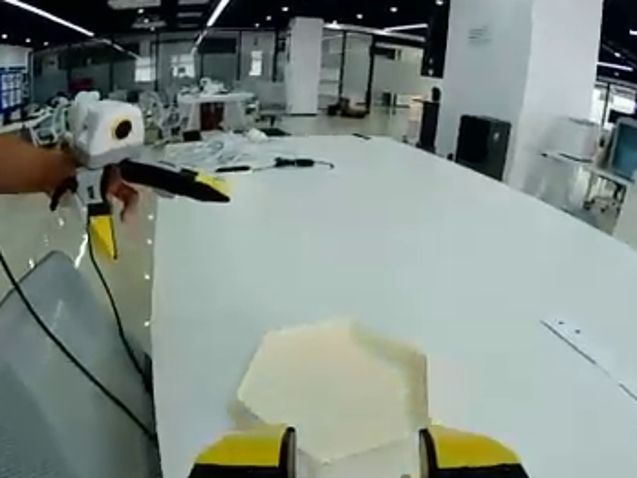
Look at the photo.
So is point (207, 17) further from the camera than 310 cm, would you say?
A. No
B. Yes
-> B
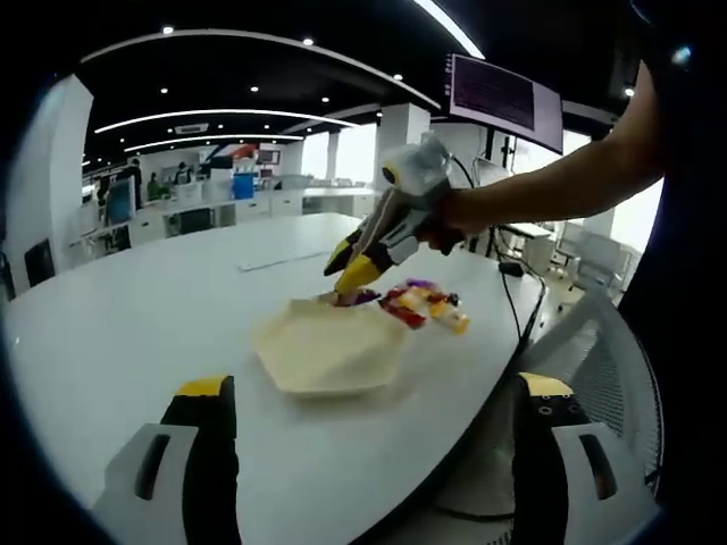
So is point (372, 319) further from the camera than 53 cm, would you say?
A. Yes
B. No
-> B
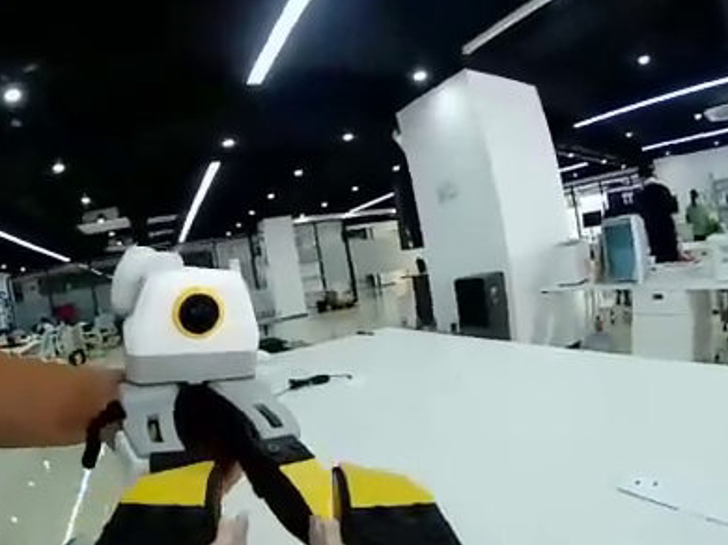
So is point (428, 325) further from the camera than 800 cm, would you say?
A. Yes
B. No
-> B
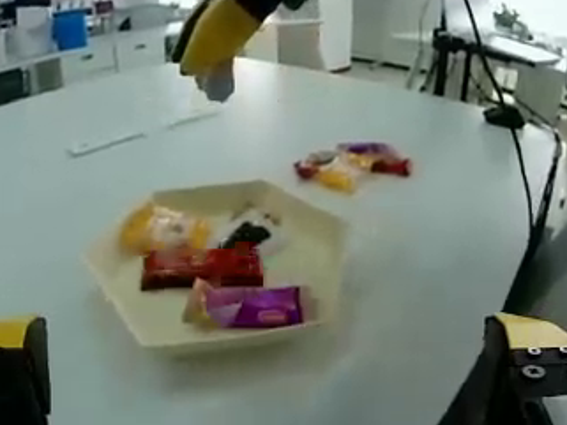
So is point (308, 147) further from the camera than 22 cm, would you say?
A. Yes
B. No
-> A
